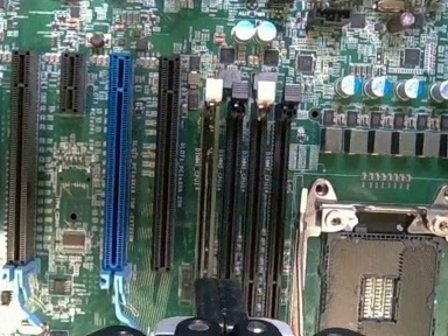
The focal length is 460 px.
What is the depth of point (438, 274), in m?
0.200
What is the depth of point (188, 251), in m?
0.200
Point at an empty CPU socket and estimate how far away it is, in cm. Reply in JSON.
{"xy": [385, 286], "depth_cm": 19.9}
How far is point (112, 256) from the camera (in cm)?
19.4
